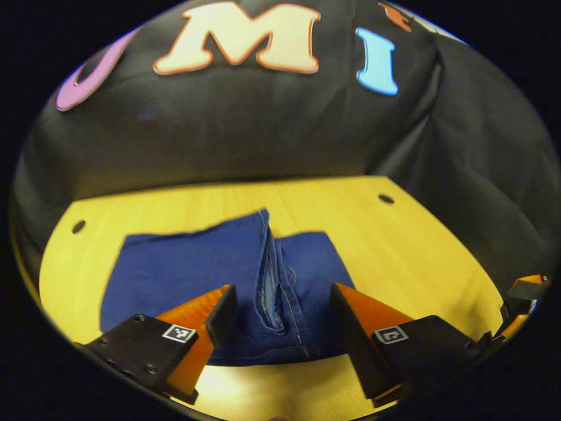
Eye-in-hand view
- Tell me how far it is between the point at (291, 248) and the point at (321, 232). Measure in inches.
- 2.9in
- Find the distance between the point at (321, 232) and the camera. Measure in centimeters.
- 32.6cm
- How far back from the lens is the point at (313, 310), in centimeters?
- 19.8cm
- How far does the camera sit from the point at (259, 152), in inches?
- 16.5in
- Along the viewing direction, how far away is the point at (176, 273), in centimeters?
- 22.5cm
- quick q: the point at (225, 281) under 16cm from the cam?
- no
